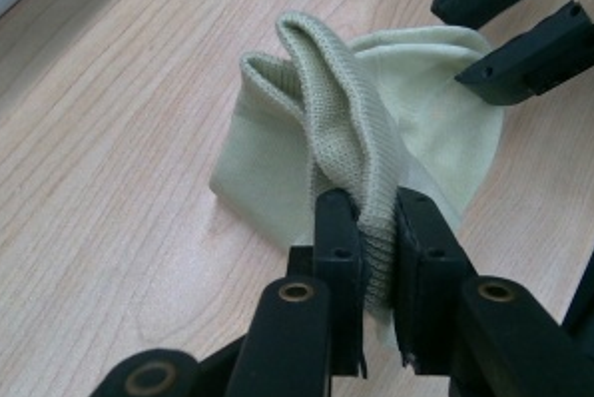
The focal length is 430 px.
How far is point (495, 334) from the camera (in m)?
0.06
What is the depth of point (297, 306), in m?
0.07
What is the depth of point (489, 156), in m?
0.16
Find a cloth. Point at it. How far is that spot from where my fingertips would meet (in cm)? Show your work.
Where the fingertips would meet: at (364, 228), depth ≈ 11.4 cm
Cloth: at (357, 120), depth ≈ 9.8 cm
Forward = object depth - fingertip depth = 9.8 - 11.4 = -1.6 cm
Right of the fingertips ≈ -0.3 cm
Down from the fingertips ≈ -2.5 cm
Distance = sqrt(forward^2 + right^2 + down^2) = sqrt((-1.6)^2 + (-0.3)^2 + (-2.5)^2) = 3.0 cm
